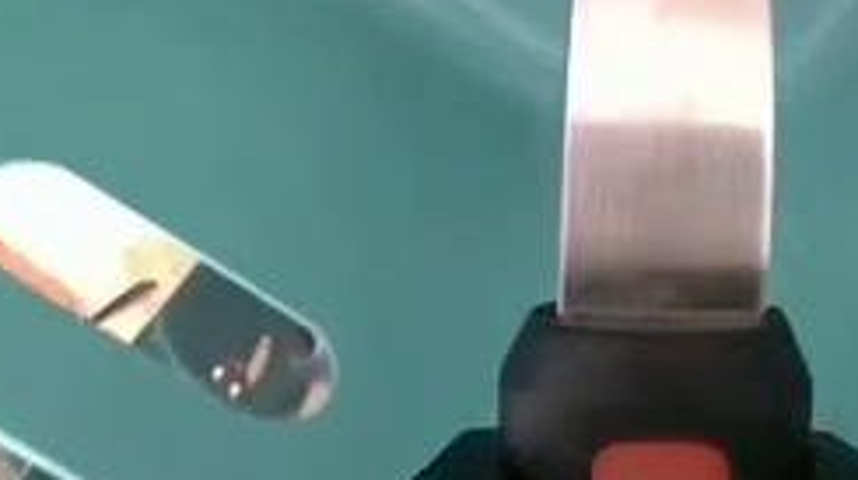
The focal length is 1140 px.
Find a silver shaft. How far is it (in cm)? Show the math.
Location: (670, 50)
Edges: (572, 12), (768, 18)
Size in pixels = √((768 - 572)² + (18 - 12)²) = 196 px
True size ≈ 1.7 cm
Depth = focal length · true size / size in pixels = 1140 · 1.7 / 196 = 9.9 cm
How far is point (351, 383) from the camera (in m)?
0.177
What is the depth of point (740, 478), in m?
0.094
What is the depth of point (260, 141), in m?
0.192
